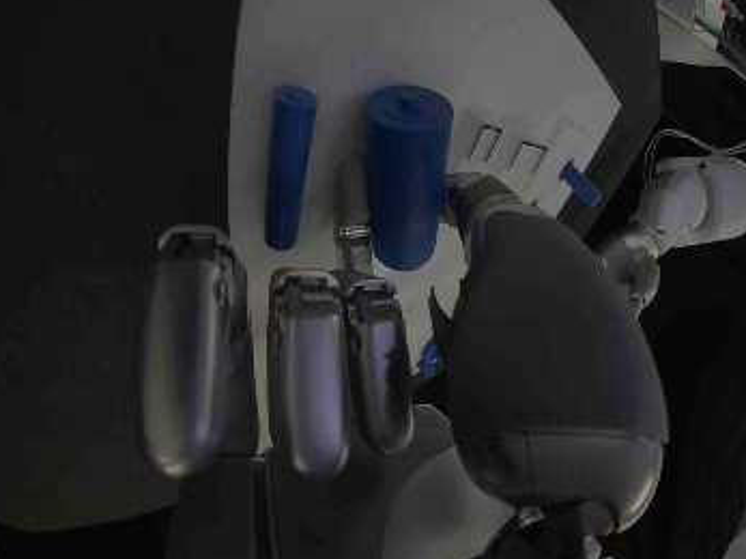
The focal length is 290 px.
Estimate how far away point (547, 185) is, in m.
0.273
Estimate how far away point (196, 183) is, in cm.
8.4
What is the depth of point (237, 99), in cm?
7.4
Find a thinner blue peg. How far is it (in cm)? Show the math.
Position in the image: (291, 166)
Edges: (281, 250), (297, 86)
Size in the image = √((297 - 281)² + (250 - 86)²) = 165 px
Physical size ≈ 4.8 cm
Depth = focal length × physical size / size in the image = 290 × 4.8 / 165 = 8.4 cm
